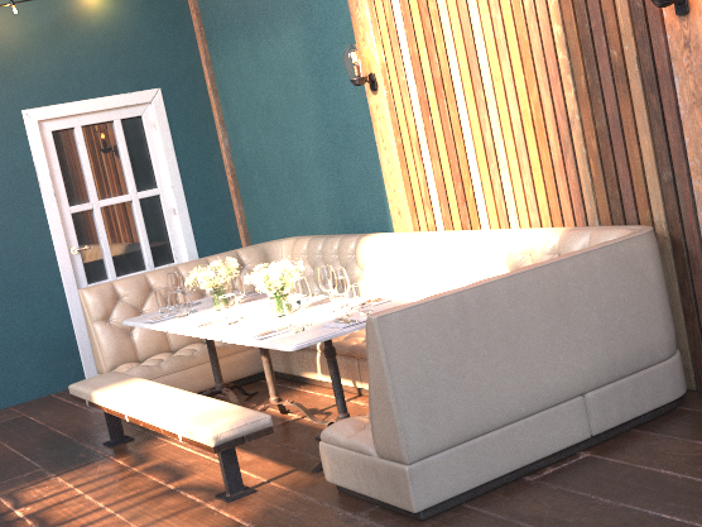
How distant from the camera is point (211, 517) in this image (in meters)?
5.13

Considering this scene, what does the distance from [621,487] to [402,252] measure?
2934mm

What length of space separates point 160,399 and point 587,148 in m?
2.57

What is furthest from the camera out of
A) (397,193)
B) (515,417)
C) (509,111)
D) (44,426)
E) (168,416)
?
(44,426)

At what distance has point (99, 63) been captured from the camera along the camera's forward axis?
30.1ft

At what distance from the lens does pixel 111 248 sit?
9291 mm

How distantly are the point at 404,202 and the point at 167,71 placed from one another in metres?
3.09

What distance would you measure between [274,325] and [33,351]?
3.77 meters

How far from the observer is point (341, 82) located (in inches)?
305

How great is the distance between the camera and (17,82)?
8863 millimetres

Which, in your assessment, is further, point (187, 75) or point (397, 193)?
point (187, 75)

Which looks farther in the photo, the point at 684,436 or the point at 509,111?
the point at 509,111

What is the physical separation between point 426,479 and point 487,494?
33 cm

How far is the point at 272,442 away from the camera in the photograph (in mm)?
6155

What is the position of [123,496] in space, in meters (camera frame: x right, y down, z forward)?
(-1.14, 1.17, 5.78)

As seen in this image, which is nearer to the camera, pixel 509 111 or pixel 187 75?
pixel 509 111

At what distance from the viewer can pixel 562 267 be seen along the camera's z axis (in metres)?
4.81

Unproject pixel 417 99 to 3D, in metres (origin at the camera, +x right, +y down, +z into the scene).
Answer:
(0.41, -1.01, 6.87)

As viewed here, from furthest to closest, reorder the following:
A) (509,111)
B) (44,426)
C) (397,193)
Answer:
1. (44,426)
2. (397,193)
3. (509,111)

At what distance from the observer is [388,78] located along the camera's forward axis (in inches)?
280

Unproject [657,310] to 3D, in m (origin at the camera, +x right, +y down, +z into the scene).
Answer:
(1.41, 0.22, 5.08)

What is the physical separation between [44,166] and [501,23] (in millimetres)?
4410

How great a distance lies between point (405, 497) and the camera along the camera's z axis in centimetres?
446
